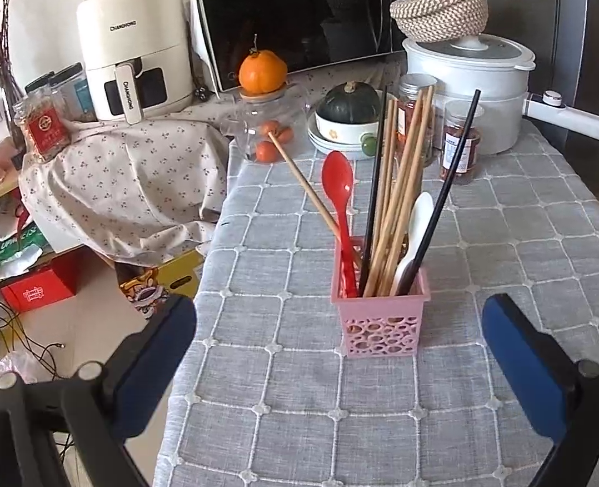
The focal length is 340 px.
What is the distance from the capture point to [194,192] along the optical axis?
0.695m

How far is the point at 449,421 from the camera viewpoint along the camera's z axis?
25.2 centimetres

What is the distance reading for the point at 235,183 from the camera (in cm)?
58.7

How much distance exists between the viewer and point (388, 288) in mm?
289

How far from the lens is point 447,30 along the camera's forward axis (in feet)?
1.338

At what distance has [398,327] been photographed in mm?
276

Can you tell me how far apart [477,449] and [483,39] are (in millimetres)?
629

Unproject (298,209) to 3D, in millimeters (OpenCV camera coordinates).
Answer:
(-1, -49, 492)

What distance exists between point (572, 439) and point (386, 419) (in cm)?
25.3

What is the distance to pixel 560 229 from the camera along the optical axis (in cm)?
36.8

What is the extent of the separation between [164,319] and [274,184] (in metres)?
0.465

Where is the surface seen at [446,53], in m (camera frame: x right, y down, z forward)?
(0.222, -0.289, 0.429)

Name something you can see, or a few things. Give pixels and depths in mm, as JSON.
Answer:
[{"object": "red spoon", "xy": [339, 196], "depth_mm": 285}, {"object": "pink utensil holder", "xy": [382, 316], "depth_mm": 266}, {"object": "counter", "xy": [548, 240], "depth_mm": 364}]

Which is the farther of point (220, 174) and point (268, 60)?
point (220, 174)

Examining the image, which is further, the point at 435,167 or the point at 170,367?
the point at 435,167

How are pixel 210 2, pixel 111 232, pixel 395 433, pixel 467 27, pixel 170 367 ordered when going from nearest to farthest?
pixel 170 367 < pixel 395 433 < pixel 467 27 < pixel 210 2 < pixel 111 232

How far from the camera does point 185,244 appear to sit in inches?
28.95

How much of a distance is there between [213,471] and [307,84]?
64.8cm
